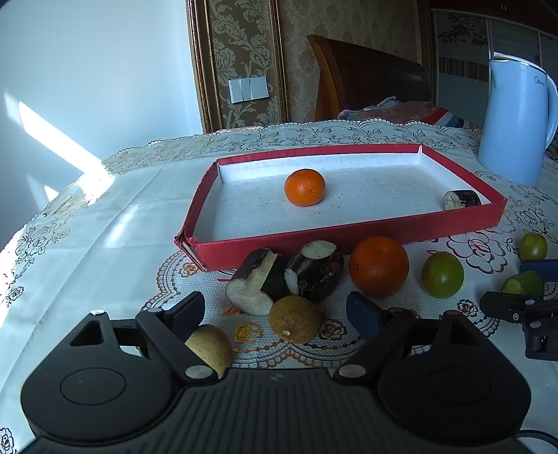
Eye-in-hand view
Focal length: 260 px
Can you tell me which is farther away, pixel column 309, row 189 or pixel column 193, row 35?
Pixel column 193, row 35 is the more distant one.
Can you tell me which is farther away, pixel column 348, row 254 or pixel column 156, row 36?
Pixel column 156, row 36 is the more distant one.
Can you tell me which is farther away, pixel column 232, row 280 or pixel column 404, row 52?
Pixel column 404, row 52 is the more distant one.
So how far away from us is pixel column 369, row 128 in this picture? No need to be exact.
Maybe 57 cm.
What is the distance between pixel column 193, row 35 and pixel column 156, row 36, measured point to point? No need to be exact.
approx 13 cm
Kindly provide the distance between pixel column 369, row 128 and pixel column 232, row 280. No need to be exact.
I'd say 55 cm.
